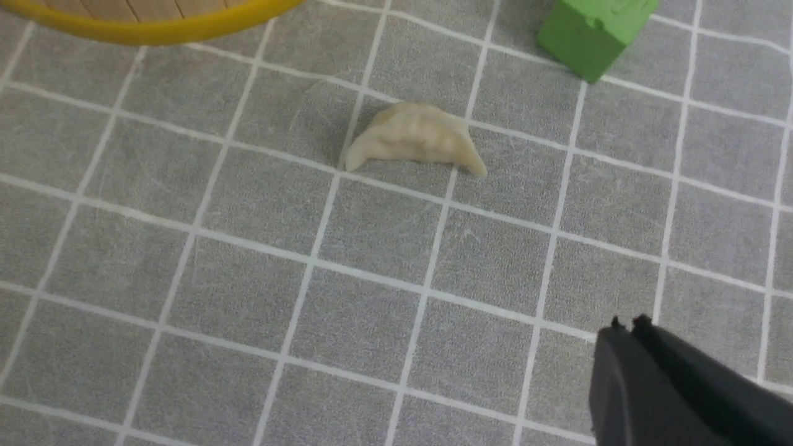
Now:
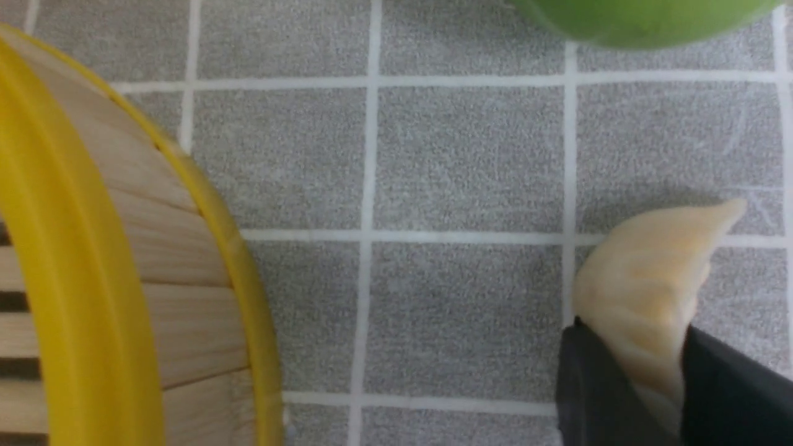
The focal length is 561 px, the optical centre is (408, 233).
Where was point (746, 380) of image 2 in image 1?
on the gripper
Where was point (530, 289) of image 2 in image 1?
out of view
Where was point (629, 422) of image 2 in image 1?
on the gripper
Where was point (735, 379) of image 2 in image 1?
on the gripper
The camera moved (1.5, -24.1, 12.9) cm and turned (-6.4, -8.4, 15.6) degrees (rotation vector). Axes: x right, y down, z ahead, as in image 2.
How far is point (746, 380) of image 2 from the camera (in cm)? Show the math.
In image 1: it moves with the camera, so can't triangulate
Depth ~ 8.8 cm
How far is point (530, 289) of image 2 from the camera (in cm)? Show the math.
In image 1: out of view, so can't triangulate
Depth ~ 12.8 cm
